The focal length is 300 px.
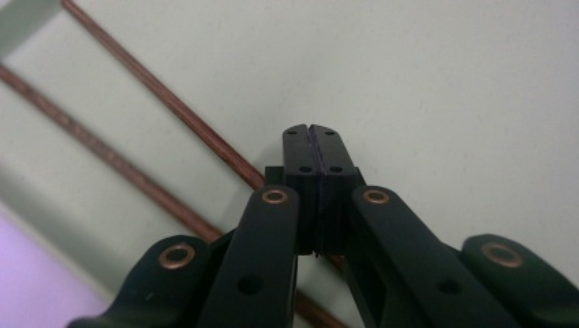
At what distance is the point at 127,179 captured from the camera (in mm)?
108

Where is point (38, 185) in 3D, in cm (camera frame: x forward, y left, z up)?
(10.9, 9.3, -0.8)

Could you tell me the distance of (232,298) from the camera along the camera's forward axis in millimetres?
49

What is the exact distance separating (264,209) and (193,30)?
9.9 centimetres

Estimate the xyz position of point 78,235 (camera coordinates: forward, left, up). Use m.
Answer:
(0.105, 0.075, -0.026)

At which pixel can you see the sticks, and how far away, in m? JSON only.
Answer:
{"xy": [134, 174], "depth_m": 0.107}

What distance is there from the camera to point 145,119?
0.386 ft

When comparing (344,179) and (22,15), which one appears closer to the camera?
(344,179)

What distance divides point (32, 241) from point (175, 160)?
0.06 meters

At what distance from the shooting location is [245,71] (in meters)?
0.12

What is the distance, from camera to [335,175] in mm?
80

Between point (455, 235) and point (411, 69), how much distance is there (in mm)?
71

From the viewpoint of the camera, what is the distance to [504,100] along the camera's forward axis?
0.12 m

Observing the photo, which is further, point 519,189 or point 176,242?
point 519,189

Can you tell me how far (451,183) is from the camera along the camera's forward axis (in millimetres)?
113

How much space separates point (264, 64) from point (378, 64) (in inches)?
1.95

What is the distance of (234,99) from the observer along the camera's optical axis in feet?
0.40

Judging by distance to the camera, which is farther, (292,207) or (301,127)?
(301,127)
